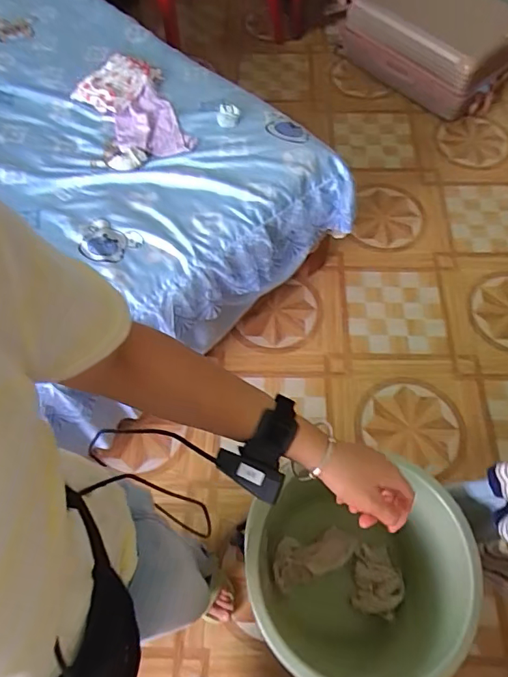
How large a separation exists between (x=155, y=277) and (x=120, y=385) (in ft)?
2.518

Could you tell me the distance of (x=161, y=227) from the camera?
1.204 m

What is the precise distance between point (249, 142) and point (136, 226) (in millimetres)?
392

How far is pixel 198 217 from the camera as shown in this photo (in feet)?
3.967

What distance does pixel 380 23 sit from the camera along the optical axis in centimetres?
217.1

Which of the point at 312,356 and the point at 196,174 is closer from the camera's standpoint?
the point at 196,174

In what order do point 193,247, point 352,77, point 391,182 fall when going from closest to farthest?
1. point 193,247
2. point 391,182
3. point 352,77

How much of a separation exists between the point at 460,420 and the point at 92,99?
1.482 m

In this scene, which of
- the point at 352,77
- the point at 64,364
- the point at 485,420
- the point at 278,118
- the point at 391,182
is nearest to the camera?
the point at 64,364

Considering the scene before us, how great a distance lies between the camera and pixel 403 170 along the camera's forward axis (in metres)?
2.015

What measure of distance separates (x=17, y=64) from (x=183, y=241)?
3.060ft

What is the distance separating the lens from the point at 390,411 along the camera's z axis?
4.884 ft

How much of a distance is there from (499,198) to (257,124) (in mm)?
1141

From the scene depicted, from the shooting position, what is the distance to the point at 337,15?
7.816 feet

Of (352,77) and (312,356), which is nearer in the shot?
(312,356)

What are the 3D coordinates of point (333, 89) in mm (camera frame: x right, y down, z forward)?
(394, -1231, 2353)

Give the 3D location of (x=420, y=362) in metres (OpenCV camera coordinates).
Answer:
(0.553, 0.081, 1.583)

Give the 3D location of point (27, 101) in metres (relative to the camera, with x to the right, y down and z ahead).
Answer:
(-0.685, -0.714, 1.437)

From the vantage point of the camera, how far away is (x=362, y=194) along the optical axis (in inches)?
73.82

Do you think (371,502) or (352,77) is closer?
(371,502)

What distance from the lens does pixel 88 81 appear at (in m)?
1.412

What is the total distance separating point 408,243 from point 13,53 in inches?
59.97

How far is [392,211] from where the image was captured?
188.2 cm
